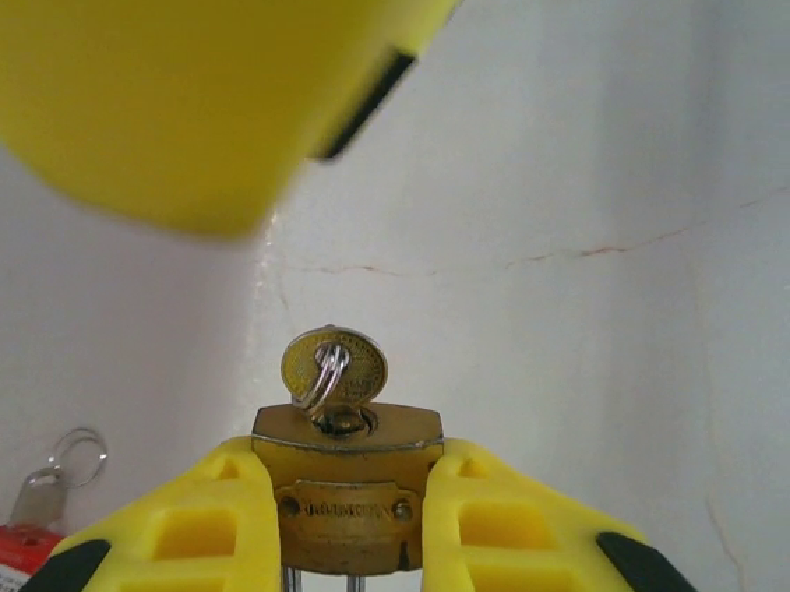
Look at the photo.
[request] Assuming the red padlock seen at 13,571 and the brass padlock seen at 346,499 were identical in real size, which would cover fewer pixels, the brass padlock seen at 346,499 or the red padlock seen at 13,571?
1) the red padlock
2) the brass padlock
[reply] 1
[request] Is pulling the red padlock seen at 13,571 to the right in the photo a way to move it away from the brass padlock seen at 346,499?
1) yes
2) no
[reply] 2
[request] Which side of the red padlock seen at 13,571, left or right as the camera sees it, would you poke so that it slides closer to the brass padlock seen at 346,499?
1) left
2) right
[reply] 1
